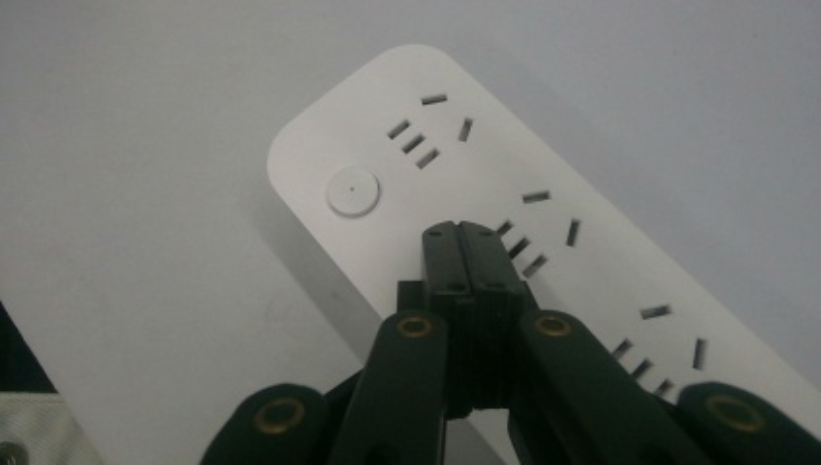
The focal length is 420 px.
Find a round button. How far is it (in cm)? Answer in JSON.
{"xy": [355, 185], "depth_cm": 11.6}
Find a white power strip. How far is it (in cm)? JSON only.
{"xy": [405, 155], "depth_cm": 12.0}
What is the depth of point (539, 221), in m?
0.113
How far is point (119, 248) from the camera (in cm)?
14.9
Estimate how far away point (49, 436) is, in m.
0.136
